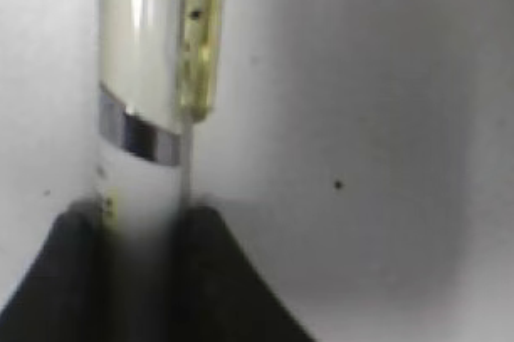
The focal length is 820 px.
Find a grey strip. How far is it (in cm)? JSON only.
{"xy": [123, 131], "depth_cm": 10.8}
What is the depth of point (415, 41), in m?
0.11
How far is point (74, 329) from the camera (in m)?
0.09
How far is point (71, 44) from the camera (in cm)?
11.3
